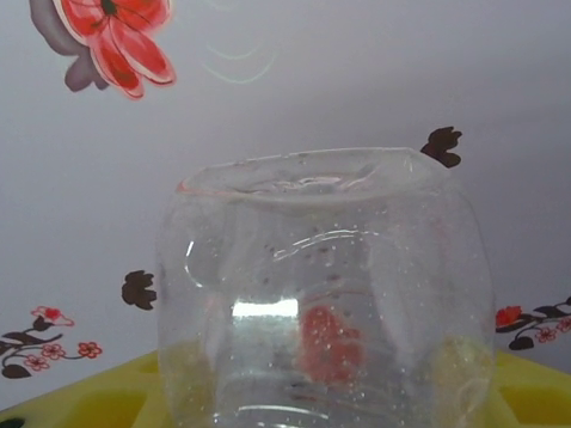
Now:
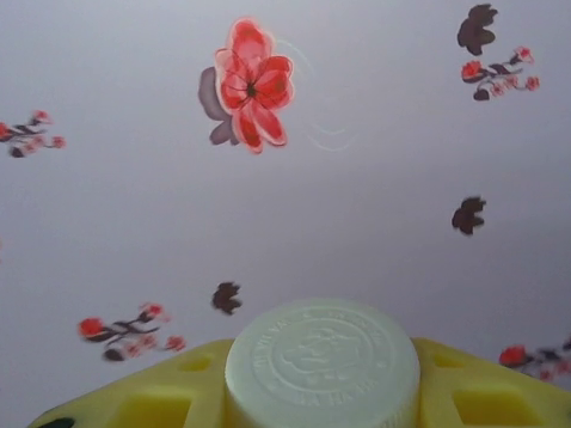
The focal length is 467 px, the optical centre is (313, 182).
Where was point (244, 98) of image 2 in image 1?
[100, 18]
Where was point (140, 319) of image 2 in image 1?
[36, 327]
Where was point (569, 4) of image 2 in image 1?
out of view
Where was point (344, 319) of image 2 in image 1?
moved
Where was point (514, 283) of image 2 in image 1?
[504, 233]
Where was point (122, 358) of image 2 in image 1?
[27, 373]
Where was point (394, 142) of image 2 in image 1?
[327, 62]
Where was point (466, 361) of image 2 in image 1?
on the gripper
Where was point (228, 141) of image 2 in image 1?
[92, 85]
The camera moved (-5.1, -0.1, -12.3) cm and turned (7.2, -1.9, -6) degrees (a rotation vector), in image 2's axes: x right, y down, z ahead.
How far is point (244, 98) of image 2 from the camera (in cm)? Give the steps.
Match in image 1: (100, 18)
Lens distortion: small
Corrected for the turn = (100, 18) rotated by (-7.2, 1.9, 6) degrees = (140, 64)
Parallax in x = 140 - 244 = -104 px
Pixels from centre = 140 - 313 = -173 px
Depth = (focal length * move right - pixels from centre * move ahead) / parallax = (467 * (-5.1) - (-173) * (-12.3)) / (-104) = (-2381.7 - 2127.9) / (-104) = -4509.6 / (-104) = 43.4 cm
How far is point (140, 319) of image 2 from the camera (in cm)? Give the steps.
Match in image 1: (36, 327)
Lens distortion: small
Corrected for the turn = (36, 327) rotated by (-7.2, 1.9, 6) degrees = (28, 360)
Parallax in x = 28 - 140 = -112 px
Pixels from centre = 28 - 313 = -285 px
Depth = (focal length * move right - pixels from centre * move ahead) / parallax = (467 * (-5.1) - (-285) * (-12.3)) / (-112) = (-2381.7 - 3505.5) / (-112) = -5887.2 / (-112) = 52.6 cm
